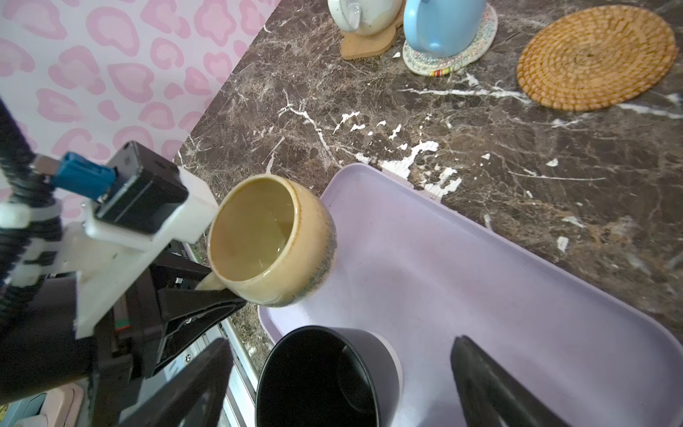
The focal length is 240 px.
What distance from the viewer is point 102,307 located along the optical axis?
0.419 ft

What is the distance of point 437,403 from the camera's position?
0.200 m

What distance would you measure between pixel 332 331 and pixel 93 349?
132mm

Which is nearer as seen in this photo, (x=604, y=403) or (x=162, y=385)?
(x=604, y=403)

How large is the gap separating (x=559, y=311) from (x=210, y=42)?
0.726 meters

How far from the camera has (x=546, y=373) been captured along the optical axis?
0.577 feet

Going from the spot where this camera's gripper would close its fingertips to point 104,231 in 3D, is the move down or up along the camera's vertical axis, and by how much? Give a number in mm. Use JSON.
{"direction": "up", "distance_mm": 43}

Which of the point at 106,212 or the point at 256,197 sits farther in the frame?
the point at 256,197

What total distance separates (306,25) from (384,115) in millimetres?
284

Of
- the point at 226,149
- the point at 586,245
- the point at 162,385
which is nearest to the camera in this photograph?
the point at 586,245

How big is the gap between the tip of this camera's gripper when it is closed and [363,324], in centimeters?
16.4

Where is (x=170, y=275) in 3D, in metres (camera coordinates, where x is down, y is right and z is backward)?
(0.043, -0.125, -0.178)

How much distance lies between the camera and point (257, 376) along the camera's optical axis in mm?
287

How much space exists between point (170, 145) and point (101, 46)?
7.86 inches

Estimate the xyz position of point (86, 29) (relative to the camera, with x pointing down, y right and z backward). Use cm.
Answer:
(-30.1, -44.2, -42.0)

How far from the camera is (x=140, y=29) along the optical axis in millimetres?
461

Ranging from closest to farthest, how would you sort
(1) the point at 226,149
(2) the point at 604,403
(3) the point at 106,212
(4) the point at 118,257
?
(3) the point at 106,212 < (4) the point at 118,257 < (2) the point at 604,403 < (1) the point at 226,149

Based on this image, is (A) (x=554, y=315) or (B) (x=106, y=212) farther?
(A) (x=554, y=315)

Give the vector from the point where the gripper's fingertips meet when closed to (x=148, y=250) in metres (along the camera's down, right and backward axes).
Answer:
(-0.032, -0.099, -0.032)

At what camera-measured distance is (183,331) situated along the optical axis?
19.0cm

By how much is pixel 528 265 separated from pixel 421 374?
0.414ft

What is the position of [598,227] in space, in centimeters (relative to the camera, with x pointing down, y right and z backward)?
(1.1, 20.4, -18.9)

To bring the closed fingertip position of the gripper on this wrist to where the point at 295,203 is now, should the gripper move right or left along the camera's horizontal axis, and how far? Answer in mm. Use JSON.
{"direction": "left", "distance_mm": 31}

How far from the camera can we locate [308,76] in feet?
1.340

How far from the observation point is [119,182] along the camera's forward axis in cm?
10.8

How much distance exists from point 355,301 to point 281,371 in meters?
0.102

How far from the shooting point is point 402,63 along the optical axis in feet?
1.066
